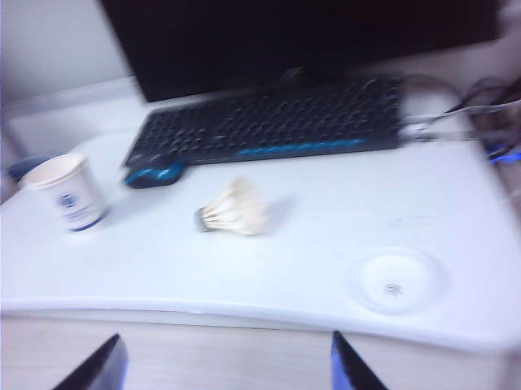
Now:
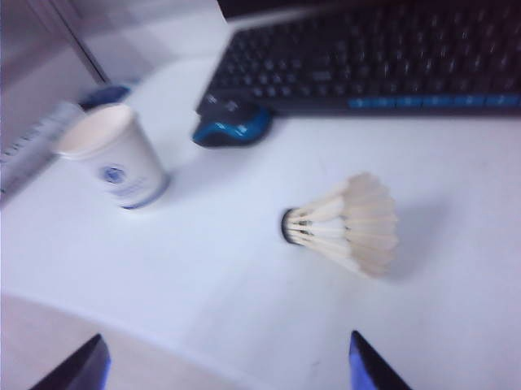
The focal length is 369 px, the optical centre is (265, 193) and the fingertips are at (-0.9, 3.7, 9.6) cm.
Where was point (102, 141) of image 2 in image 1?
[61, 174]
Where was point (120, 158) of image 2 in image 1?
[73, 187]
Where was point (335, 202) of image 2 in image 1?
[228, 200]
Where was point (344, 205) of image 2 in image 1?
[235, 201]
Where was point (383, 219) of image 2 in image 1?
[259, 206]
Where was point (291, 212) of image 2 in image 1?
[203, 210]
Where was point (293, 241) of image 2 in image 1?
[207, 226]
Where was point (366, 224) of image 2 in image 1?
[250, 210]
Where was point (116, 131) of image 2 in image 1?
[71, 167]
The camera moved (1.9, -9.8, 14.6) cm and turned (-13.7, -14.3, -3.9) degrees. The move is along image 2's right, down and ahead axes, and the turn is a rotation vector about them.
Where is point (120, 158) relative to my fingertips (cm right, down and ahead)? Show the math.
Same point in image 1: (73, 187)
Lens distortion: small
Corrected for the turn = (73, 187) rotated by (13.7, 14.3, 3.9) degrees = (178, 91)
Shift in y = 91 - 158 = -67 px
Pixels from centre = 91 - 193 = -102 px
Depth = (focal length * move down - pixels from centre * move ahead) / shift = (369 * (-9.8) - (-102) * 14.6) / (-67) = (-3616.2 - (-1489.2)) / (-67) = -2127 / (-67) = 31.7 cm
Right of the camera = (x - centre x) * depth / focal length = (120 - 265) * 31.7 / 369 = -12.5 cm
Down from the camera = (y - centre y) * depth / focal length = (158 - 193) * 31.7 / 369 = -3.0 cm
Offset = (right, down, depth) - fingertips = (-12.5, -3.0, 31.7) - (-0.9, 3.7, 9.6) = (-11.6, -6.7, 22.1) cm
Between the fingers? no
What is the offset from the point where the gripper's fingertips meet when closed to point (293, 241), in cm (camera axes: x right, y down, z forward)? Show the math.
Same point in image 1: (207, 226)
Lens distortion: small
Corrected for the turn = (207, 226) rotated by (13.7, 14.3, 3.9) degrees = (301, 136)
Shift in y = 136 - 241 = -105 px
Pixels from centre = 136 - 193 = -57 px
Depth = (focal length * move down - pixels from centre * move ahead) / shift = (369 * (-9.8) - (-57) * 14.6) / (-105) = (-3616.2 - (-832.2)) / (-105) = -2784 / (-105) = 26.5 cm
Right of the camera = (x - centre x) * depth / focal length = (293 - 265) * 26.5 / 369 = 2.0 cm
Down from the camera = (y - centre y) * depth / focal length = (241 - 193) * 26.5 / 369 = 3.4 cm
Offset = (right, down, depth) - fingertips = (2.0, 3.4, 26.5) - (-0.9, 3.7, 9.6) = (2.9, -0.3, 16.9) cm
Between the fingers? no
